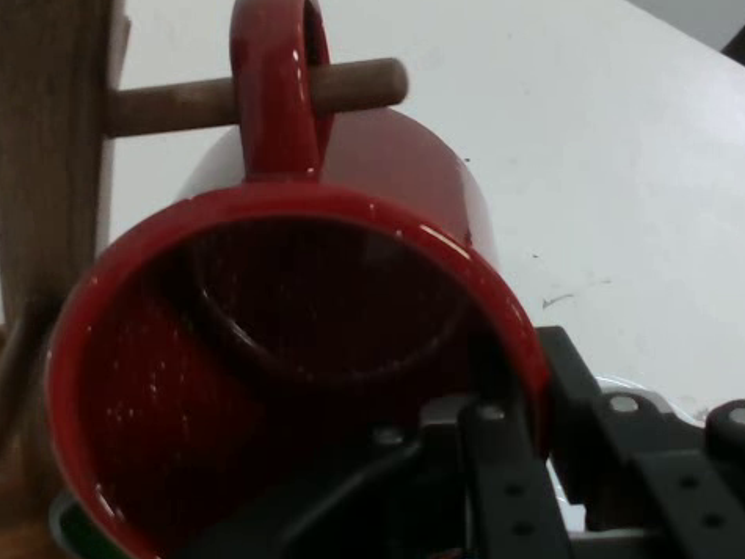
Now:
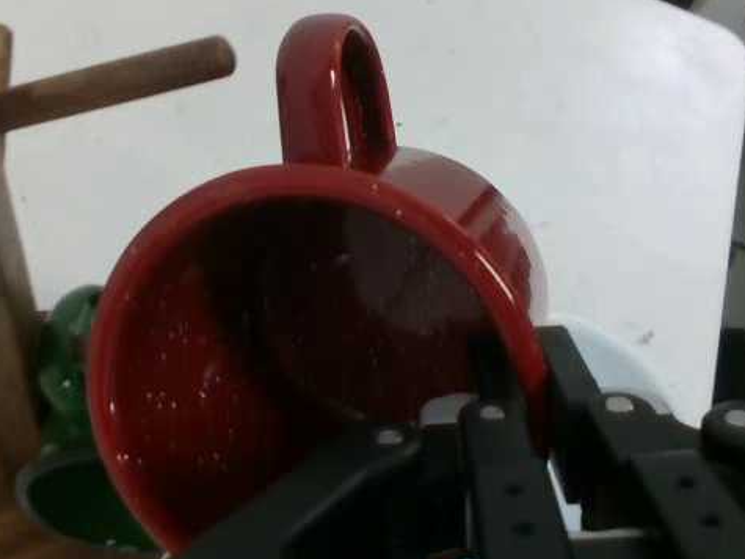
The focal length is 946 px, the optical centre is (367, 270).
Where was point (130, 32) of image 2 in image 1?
[210, 27]
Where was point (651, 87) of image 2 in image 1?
[736, 152]
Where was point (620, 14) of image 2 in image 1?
[709, 73]
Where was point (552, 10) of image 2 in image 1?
[641, 59]
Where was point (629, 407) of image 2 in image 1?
on the gripper
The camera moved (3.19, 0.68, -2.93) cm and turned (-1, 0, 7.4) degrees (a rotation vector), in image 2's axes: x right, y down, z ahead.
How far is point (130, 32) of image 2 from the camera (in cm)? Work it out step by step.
Match in image 1: (210, 27)
Lens distortion: small
With the camera's turn undone = (210, 27) rotated by (1, 0, -7.4) degrees = (178, 32)
Shift in x = 178 - 130 = 48 px
Pixels from centre = 178 - 367 = -189 px
Depth = (focal length * move right - pixels from centre * move ahead) / shift = (946 * 3.19 - (-189) * (-2.93)) / 48 = (3017.74 - 553.77) / 48 = 2463.97 / 48 = 51.3 cm
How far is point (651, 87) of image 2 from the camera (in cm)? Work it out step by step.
Match in image 1: (736, 152)
Lens distortion: small
With the camera's turn undone = (736, 152) rotated by (1, 0, -7.4) degrees = (718, 89)
Shift in x = 718 - 651 = 67 px
Pixels from centre = 718 - 367 = 351 px
Depth = (focal length * move right - pixels from centre * move ahead) / shift = (946 * 3.19 - 351 * (-2.93)) / 67 = (3017.74 - (-1028.43)) / 67 = 4046.17 / 67 = 60.4 cm
